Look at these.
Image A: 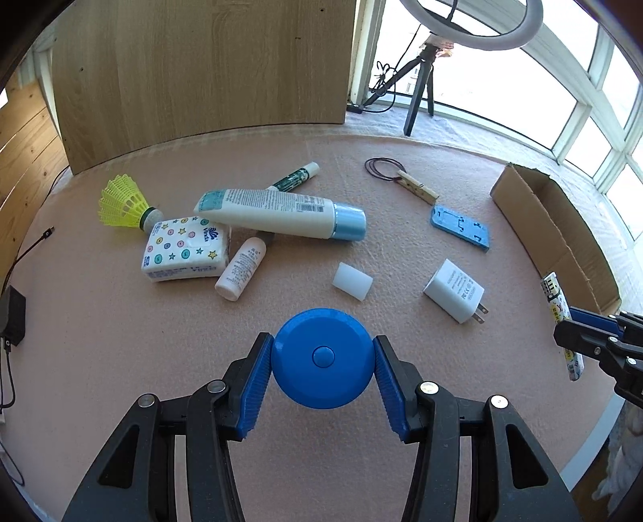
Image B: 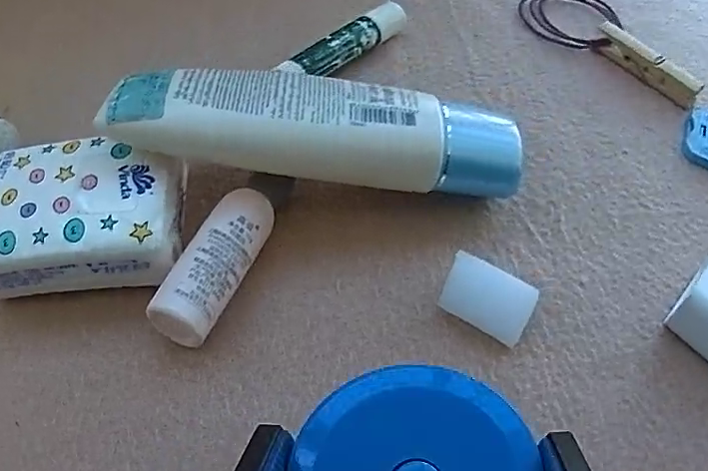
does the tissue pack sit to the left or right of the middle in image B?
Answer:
Left.
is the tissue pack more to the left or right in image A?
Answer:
Left.
